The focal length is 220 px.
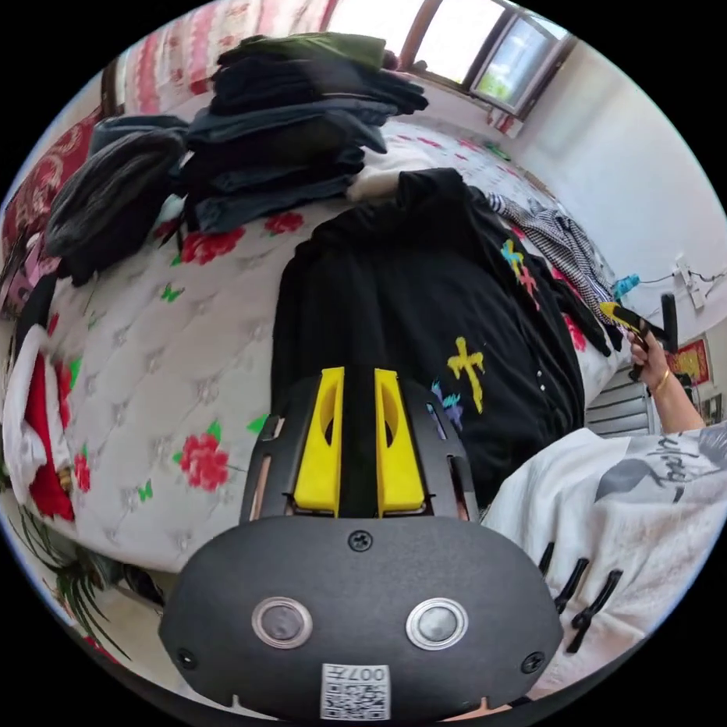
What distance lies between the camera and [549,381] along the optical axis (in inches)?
15.70

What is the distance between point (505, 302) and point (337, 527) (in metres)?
0.541

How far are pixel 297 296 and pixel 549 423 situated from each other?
0.583 m

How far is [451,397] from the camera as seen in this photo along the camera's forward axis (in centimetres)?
34.5

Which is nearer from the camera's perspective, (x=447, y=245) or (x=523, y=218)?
(x=447, y=245)

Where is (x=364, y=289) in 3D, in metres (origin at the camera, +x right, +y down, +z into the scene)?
(0.002, -0.129, 0.373)

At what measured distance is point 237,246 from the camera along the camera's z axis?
39.3cm

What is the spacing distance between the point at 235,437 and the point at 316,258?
0.344 meters

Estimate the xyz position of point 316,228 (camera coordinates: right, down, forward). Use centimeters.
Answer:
(-9.6, -27.6, 39.6)

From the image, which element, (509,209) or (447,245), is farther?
(509,209)

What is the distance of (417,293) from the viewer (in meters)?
0.391

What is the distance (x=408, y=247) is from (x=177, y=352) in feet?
1.592

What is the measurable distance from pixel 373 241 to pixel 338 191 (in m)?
0.202

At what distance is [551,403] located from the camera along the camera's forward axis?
1.265 feet

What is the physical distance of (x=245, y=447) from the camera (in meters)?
0.285

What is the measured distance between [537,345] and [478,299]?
0.186m

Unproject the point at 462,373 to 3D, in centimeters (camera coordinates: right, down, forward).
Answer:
(17.2, 1.6, 36.1)

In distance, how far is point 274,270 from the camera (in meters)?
0.385

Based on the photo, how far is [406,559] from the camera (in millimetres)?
42

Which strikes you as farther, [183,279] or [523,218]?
[523,218]

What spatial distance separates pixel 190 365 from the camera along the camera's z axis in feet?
0.998
